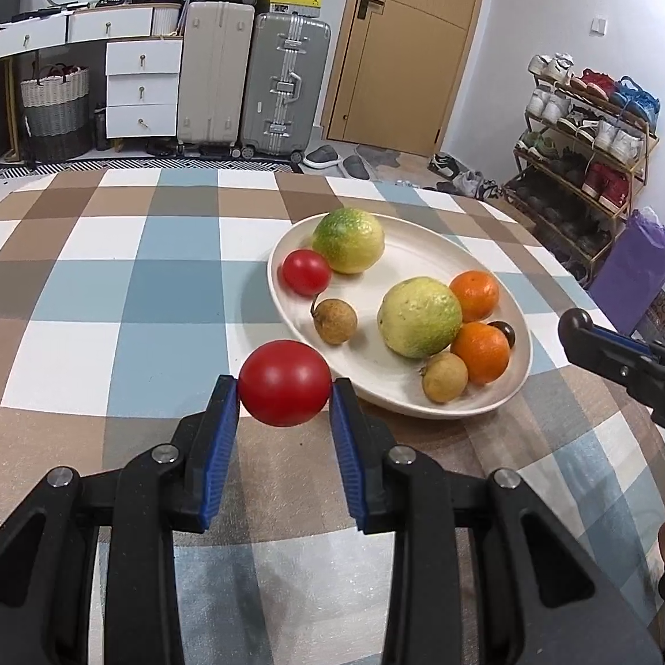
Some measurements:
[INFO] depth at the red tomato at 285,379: 0.11 meters
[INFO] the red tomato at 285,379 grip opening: 0.03 meters
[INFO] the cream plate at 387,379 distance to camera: 0.20 meters
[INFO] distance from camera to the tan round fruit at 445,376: 0.17 meters
